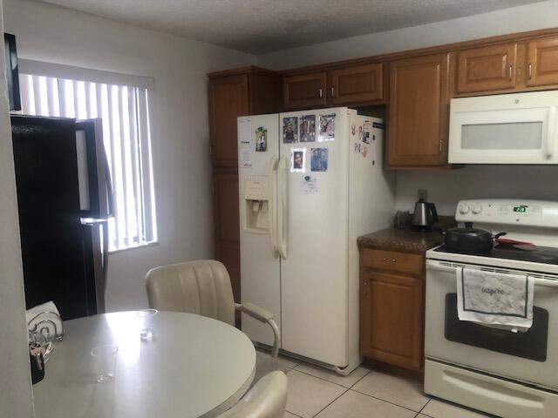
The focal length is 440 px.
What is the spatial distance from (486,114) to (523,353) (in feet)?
4.43

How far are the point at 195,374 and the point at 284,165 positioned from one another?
1.76m

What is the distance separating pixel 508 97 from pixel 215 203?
7.47 ft

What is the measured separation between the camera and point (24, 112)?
262cm

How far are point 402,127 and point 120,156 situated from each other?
6.43 ft

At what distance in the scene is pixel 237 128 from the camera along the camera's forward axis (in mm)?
3344

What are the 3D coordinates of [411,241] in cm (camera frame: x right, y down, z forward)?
(82, 20, 276)

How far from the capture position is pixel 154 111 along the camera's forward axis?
3.33 meters

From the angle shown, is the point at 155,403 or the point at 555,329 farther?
the point at 555,329

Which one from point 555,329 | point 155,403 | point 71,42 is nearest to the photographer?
point 155,403

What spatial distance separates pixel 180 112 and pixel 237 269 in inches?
53.0

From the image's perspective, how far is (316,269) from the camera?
291cm

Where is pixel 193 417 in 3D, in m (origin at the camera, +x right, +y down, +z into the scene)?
(-0.23, 0.56, 1.19)

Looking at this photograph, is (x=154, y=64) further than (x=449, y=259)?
Yes

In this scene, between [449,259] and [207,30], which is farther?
[207,30]

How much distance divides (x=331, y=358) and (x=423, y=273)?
0.82 meters

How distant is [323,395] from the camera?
2695 millimetres

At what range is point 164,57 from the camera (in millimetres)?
3373

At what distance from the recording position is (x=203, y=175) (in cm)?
372

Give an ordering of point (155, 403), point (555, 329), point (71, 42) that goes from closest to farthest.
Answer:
1. point (155, 403)
2. point (555, 329)
3. point (71, 42)

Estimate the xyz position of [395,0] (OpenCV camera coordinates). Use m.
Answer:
(0.71, -1.27, 2.69)

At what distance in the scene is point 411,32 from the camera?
10.8ft

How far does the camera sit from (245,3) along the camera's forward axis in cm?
269
